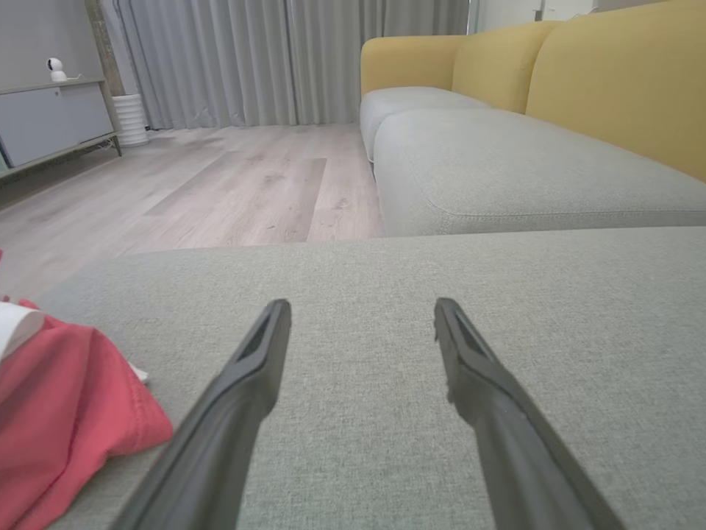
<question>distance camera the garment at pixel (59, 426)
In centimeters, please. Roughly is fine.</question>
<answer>About 16 cm from the camera.</answer>
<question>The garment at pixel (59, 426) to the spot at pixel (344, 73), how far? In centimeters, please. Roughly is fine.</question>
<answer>That's roughly 364 cm.</answer>
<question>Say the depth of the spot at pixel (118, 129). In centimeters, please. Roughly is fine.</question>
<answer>Roughly 252 cm.</answer>
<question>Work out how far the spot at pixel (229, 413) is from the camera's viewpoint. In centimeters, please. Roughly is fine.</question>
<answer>It's about 7 cm away.</answer>
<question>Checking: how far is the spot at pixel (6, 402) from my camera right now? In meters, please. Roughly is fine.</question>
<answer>It's about 0.15 m away.</answer>
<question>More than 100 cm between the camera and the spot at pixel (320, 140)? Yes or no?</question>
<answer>Yes.</answer>
